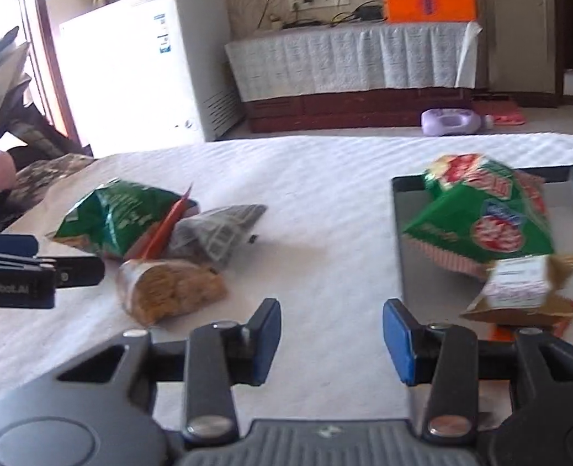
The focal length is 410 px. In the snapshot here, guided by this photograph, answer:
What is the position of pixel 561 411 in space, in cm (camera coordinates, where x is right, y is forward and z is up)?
(4.5, 5.2, -3.1)

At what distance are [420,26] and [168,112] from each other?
1312mm

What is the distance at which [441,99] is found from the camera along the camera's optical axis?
174.4 cm

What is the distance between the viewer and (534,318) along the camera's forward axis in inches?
6.88

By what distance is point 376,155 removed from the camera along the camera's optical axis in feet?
1.602

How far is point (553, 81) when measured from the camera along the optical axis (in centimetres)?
180.2

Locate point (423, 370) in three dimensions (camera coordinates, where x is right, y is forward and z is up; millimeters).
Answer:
(31, 89, -33)

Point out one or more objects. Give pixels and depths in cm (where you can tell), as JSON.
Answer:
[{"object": "green bag", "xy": [479, 222], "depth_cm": 23.6}, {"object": "small brown-white packet", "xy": [517, 289], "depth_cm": 17.9}, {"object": "orange packet", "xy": [504, 334]}, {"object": "grey tray", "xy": [397, 244]}]

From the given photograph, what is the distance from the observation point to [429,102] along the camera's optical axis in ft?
5.809

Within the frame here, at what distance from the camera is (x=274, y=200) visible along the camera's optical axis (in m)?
0.435

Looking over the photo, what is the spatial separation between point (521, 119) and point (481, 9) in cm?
64.7

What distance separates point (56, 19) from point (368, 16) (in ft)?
6.253

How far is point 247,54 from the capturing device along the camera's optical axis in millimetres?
1914

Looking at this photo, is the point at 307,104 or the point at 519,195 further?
the point at 307,104

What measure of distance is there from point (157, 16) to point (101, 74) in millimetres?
526

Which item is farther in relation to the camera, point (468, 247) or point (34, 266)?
point (468, 247)

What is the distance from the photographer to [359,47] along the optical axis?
5.644 ft

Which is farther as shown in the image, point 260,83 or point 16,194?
point 260,83
